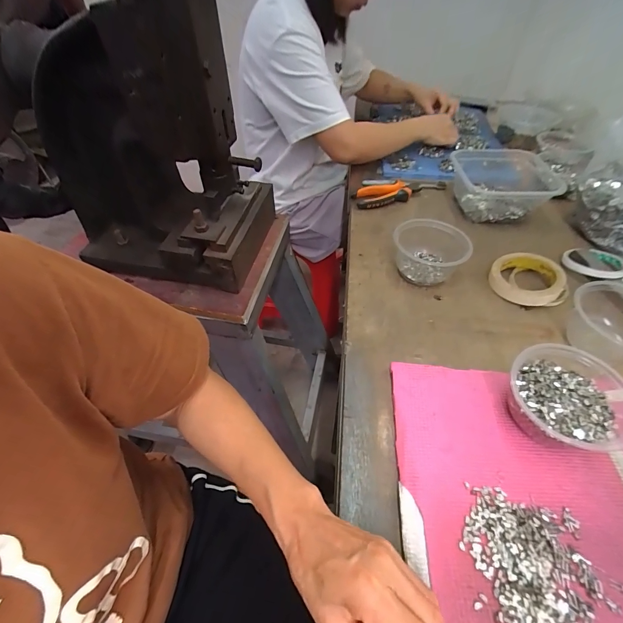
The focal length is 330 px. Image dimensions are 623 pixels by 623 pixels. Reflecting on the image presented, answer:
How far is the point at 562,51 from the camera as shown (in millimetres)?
782

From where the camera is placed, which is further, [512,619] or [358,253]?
[358,253]

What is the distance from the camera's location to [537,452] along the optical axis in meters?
0.34

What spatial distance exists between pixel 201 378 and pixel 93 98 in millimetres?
382

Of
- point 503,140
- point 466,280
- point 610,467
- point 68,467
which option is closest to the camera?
point 68,467

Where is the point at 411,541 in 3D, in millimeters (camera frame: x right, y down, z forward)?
(89, 207, 295)

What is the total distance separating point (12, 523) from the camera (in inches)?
7.58

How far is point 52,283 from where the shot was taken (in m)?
0.21

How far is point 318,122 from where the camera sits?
68.5cm

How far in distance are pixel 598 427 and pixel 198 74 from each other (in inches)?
22.92

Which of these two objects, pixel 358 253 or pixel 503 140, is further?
pixel 503 140

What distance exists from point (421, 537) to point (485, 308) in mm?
325

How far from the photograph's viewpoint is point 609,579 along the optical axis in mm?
276

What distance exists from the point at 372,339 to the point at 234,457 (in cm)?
23.5

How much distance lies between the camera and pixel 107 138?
0.46m

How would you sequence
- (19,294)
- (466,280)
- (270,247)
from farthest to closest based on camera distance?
(270,247) → (466,280) → (19,294)

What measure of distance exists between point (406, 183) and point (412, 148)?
16.9 cm

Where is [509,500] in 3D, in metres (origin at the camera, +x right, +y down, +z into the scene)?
(0.189, 0.181, 0.313)

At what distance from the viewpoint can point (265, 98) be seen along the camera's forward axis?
28.09 inches

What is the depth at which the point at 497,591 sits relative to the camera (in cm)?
27.1

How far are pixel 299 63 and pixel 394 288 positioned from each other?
0.48 metres

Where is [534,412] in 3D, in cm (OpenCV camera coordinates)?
(22.3, 10.1, 32.9)

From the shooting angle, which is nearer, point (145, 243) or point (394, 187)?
point (145, 243)
